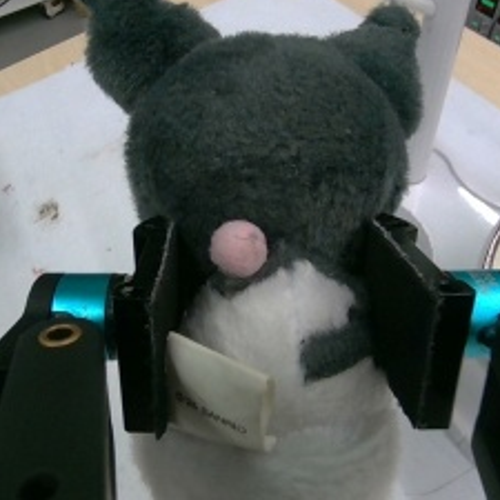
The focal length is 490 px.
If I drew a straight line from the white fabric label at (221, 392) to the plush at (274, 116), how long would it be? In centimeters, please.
Approximately 4.7 cm.
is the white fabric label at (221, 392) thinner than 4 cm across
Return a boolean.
True
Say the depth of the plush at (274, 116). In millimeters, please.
Roughly 83 mm.
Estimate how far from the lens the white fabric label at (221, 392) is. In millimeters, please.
About 76 mm from the camera.
